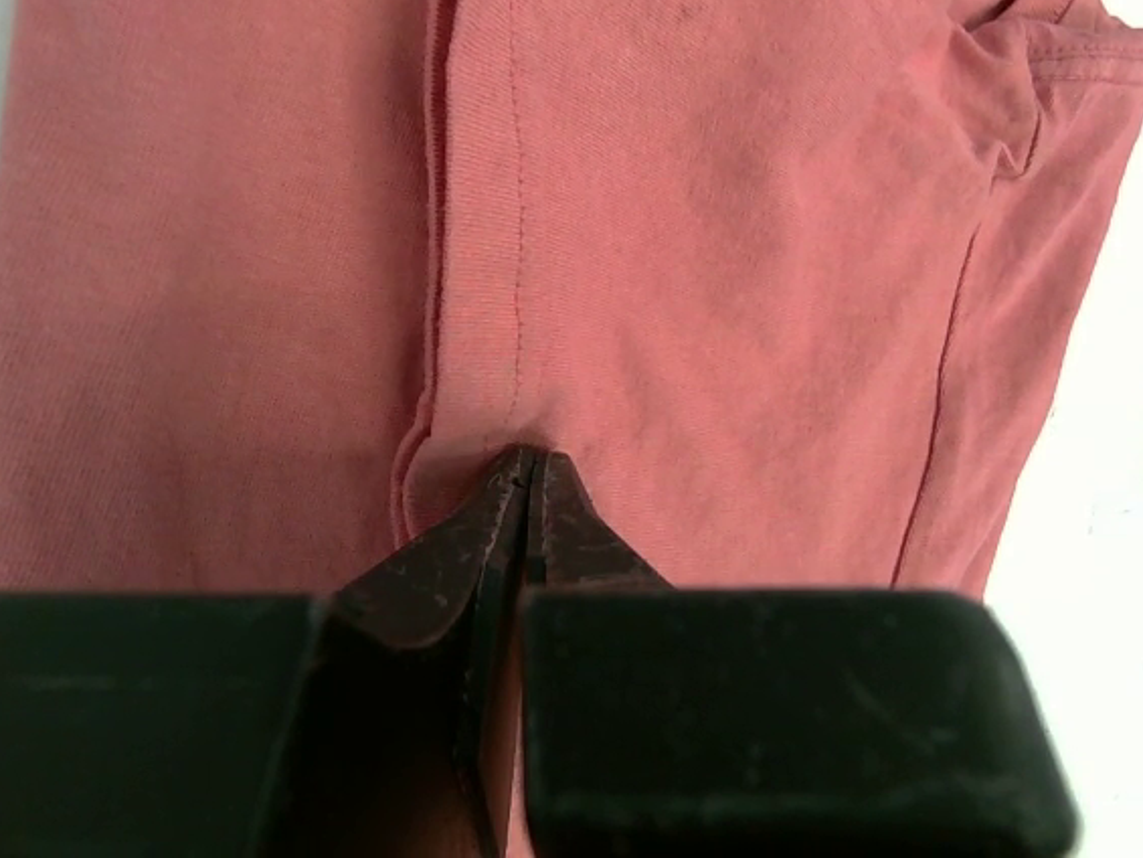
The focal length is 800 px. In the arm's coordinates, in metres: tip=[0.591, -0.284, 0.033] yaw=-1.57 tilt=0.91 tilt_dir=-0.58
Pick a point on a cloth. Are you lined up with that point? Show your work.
Cloth: at (709, 191)
Going straight down, the gripper lands at: (532, 469)
Gap right in the picture ≈ 0.039 m
Gap up in the picture ≈ 0.053 m
Picture right, in the arm's axes = (cos(yaw), sin(yaw)) = (cos(-1.57), sin(-1.57)) = (0.001, -1.000)
Picture up, in the arm's axes = (-sin(yaw), cos(yaw)) = (1.000, 0.001)
Move = gap right · picture right + gap up · picture up = 0.039 · (0.001, -1.000) + 0.053 · (1.000, 0.001) = (0.053, -0.039) m
Goal = tip + move = (0.591, -0.284) + (0.053, -0.039) = (0.644, -0.323) m
Distance to move = √(0.053² + (-0.039)²) = 0.066 m
Lined up (within 0.02 m)? 0.066 ≥ 0.02, so no
